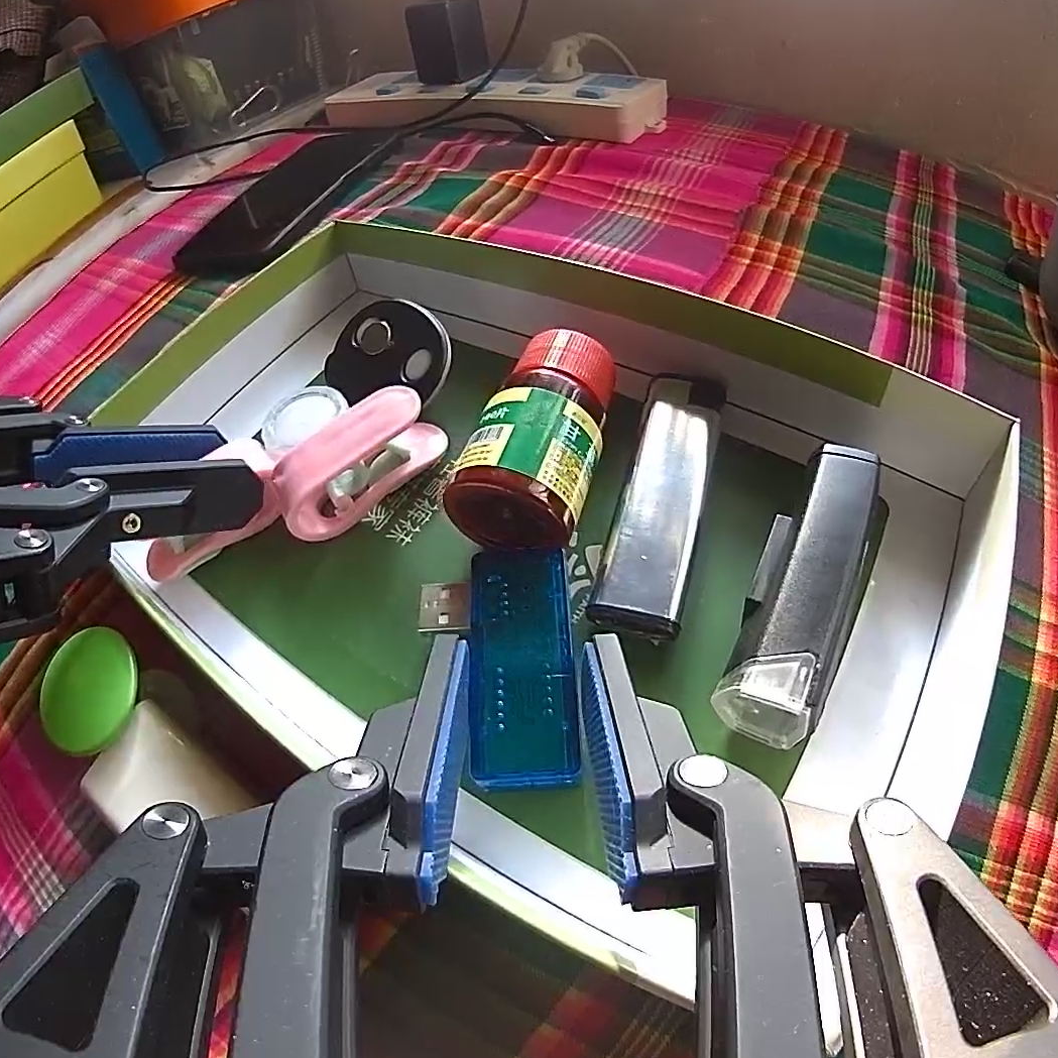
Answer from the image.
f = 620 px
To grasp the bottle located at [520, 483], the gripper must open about 29mm.
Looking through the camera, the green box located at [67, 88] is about 344mm away.
